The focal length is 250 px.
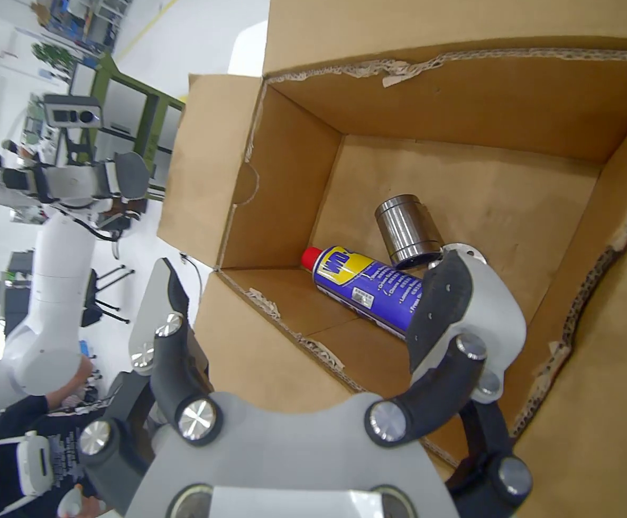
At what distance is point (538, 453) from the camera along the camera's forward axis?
117 mm

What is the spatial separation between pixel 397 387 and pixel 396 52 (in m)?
0.24

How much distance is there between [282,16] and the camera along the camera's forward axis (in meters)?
0.22

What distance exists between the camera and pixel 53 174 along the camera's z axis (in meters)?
0.28

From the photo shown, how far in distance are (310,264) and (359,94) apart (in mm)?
207

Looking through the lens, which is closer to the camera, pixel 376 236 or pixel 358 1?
pixel 358 1

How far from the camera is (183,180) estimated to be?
0.31 meters

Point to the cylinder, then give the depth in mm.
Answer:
(406, 232), 261 mm

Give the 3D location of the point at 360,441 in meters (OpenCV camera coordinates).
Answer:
(0.010, 0.040, 0.056)

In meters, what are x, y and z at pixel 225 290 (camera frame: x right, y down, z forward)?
(-0.101, 0.036, 0.284)

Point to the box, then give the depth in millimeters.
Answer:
(452, 115), 213 millimeters

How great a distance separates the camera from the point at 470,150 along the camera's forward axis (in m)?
0.27

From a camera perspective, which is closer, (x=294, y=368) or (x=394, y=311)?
(x=294, y=368)

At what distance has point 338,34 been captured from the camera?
0.18 m

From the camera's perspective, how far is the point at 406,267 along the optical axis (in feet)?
0.95

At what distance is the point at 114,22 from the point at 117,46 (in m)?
0.36

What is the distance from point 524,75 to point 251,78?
0.801ft

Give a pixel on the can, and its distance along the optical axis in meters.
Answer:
[361,287], 0.279 meters

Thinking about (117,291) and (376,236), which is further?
(117,291)

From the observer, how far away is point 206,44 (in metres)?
2.08
